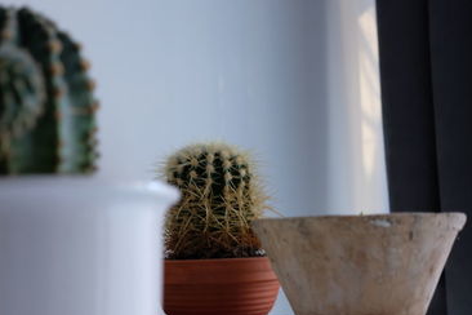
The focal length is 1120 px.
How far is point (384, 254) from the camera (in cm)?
82.5
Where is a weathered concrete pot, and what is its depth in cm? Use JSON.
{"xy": [359, 265], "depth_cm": 82.9}
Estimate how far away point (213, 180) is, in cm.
104.2
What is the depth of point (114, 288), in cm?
60.8
